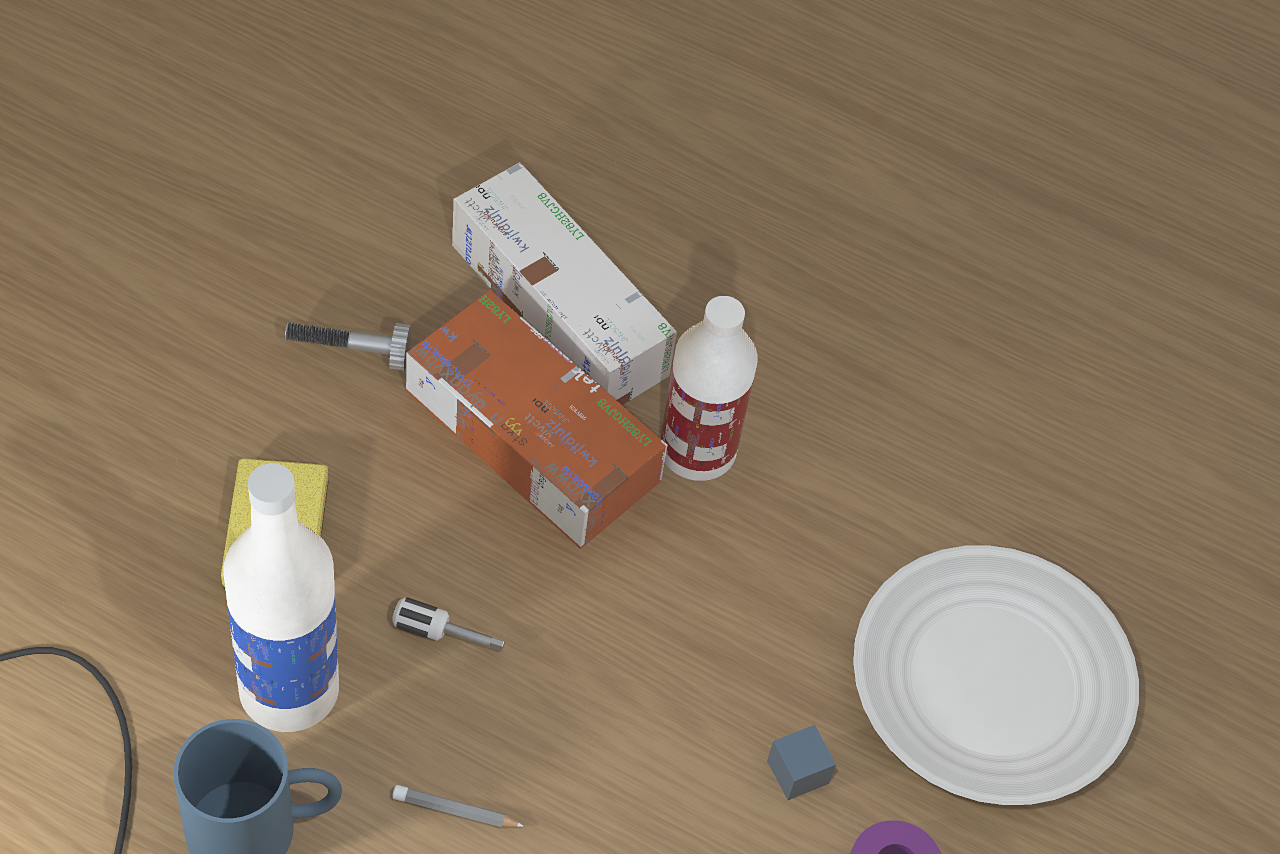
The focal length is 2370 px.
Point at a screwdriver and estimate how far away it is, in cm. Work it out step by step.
Pixel: (436, 624)
Endpoints: (394, 610), (503, 646)
Apparent size = sqrt((503 - 394)^2 + (646 - 610)^2) = 115 px
True size ≈ 8.8 cm
Distance = focal length * true size / apparent size = 2370 * 8.8 / 115 = 181.4 cm
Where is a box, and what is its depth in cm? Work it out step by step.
Pixel: (562, 283)
Endpoints: (471, 189), (653, 385)
Apparent size = sqrt((653 - 471)^2 + (385 - 189)^2) = 267 px
True size ≈ 22.7 cm
Distance = focal length * true size / apparent size = 2370 * 22.7 / 267 = 201.5 cm
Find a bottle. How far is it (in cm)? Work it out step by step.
Pixel: (282, 610)
Endpoints: (227, 604), (334, 590)
Apparent size = sqrt((334 - 227)^2 + (604 - 590)^2) = 108 px
True size ≈ 7.4 cm
Distance = focal length * true size / apparent size = 2370 * 7.4 / 108 = 162.4 cm
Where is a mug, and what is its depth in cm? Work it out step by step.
Pixel: (240, 786)
Endpoints: (175, 786), (341, 786)
Apparent size = 341 - 175 = 166 px
True size ≈ 11.8 cm
Distance = focal length * true size / apparent size = 2370 * 11.8 / 166 = 168.5 cm
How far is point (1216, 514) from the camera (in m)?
1.962
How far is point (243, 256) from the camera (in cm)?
201.9
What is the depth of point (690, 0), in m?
2.220
